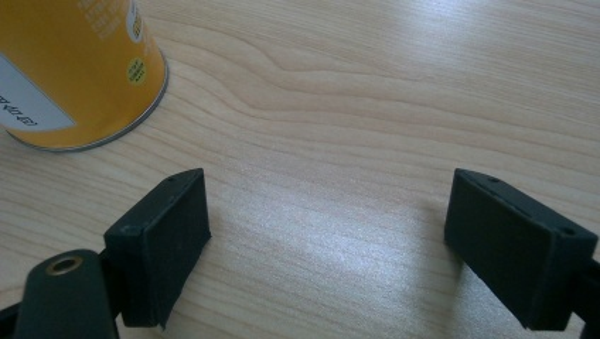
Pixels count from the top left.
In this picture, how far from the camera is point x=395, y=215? About 0.105m.
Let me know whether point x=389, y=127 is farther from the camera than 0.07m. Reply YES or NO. YES.
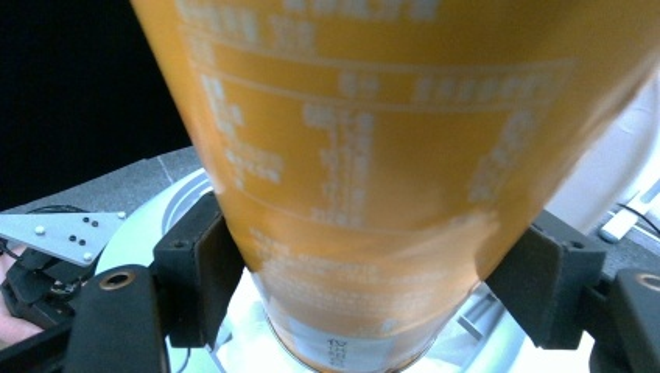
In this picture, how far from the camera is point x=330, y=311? About 0.069m.
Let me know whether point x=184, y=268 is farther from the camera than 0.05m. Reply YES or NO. YES.
